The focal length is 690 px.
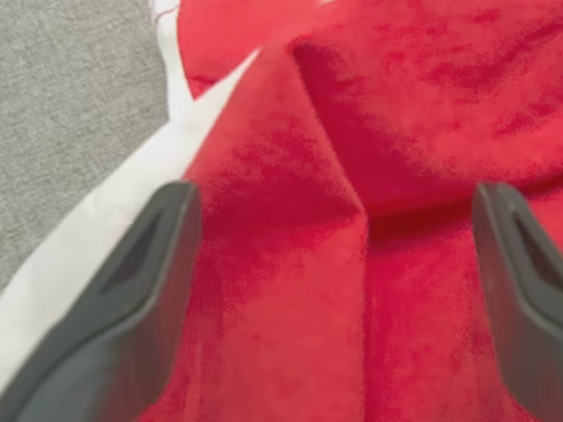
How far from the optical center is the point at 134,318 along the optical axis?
0.080 metres

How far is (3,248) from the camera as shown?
0.543 feet

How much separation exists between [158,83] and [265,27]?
0.158 feet

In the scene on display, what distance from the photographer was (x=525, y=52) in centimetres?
12.7

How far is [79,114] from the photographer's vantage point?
0.626 ft

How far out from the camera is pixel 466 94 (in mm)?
124

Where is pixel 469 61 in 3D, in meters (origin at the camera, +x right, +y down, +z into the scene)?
(0.035, -0.028, 0.124)

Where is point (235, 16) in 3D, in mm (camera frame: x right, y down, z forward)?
(-11, -48, 166)

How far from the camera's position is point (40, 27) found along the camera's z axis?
217 mm

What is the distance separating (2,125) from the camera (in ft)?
0.625

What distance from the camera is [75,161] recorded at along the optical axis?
0.592 ft

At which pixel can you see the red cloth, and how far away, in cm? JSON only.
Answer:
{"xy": [539, 37], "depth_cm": 12.7}
